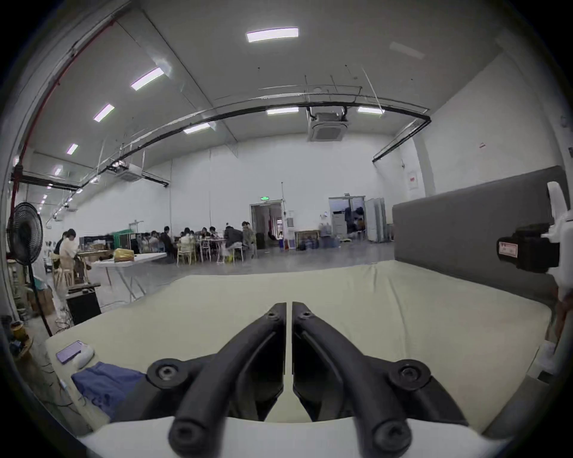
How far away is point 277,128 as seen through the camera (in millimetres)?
6646

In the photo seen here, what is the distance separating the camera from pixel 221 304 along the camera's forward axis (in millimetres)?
811

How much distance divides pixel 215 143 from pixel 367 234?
328.00 inches

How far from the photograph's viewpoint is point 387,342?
0.38 meters

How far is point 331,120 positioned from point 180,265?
19.486ft

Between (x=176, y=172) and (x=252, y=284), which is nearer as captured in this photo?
(x=252, y=284)

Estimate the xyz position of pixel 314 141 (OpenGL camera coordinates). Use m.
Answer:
(0.769, 2.494, -4.336)

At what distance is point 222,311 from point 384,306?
0.75 metres

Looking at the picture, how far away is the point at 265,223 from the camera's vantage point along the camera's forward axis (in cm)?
785.4

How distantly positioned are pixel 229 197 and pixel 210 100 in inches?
167.00

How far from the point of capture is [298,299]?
83.5cm

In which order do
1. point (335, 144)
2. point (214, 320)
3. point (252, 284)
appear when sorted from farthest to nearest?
point (335, 144), point (252, 284), point (214, 320)

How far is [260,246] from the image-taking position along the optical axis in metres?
7.79

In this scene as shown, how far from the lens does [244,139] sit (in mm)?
7195

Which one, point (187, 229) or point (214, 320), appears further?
point (187, 229)

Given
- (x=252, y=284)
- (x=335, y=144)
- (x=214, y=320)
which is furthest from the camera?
(x=335, y=144)

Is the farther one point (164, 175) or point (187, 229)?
point (164, 175)

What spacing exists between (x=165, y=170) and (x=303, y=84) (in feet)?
26.69

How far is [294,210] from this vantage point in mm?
7273

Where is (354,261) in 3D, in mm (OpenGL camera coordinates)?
(1703, -797, -4000)

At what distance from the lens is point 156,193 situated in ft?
24.54

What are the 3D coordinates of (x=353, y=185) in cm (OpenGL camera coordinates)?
(303.1, 201.6, -718.1)

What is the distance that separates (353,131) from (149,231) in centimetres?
1187.5
